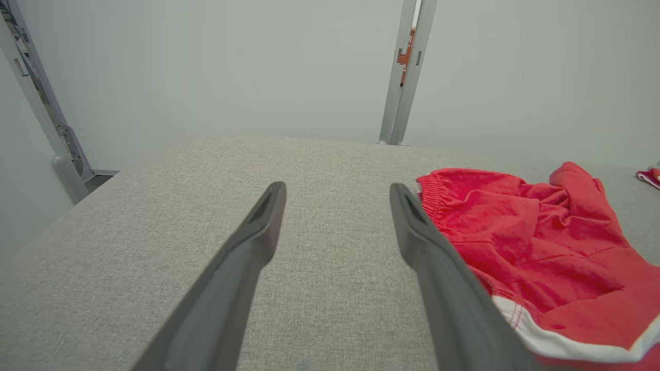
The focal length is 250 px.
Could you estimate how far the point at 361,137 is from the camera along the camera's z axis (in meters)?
0.779

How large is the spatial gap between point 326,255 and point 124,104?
831 millimetres

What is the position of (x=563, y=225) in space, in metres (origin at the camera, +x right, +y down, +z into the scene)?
(0.237, 0.052, 0.250)

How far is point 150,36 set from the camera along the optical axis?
62.6 centimetres

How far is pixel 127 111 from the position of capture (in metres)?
0.728

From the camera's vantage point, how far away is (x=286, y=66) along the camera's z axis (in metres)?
0.671

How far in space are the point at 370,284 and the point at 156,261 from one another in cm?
18.7

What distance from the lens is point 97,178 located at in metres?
0.848

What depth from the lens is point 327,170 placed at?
0.352m

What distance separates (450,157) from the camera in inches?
16.74

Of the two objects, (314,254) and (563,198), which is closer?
(314,254)

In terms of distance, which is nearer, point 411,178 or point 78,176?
point 411,178

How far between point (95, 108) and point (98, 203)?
0.658m

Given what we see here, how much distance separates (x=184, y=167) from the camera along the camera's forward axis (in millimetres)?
350

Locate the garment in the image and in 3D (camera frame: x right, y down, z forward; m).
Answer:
(541, 242), at (0.197, 0.063, 0.231)

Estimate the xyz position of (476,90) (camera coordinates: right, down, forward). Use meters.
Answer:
(0.404, -0.240, 0.701)

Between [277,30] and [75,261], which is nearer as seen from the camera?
[75,261]

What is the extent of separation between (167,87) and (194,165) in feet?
1.622
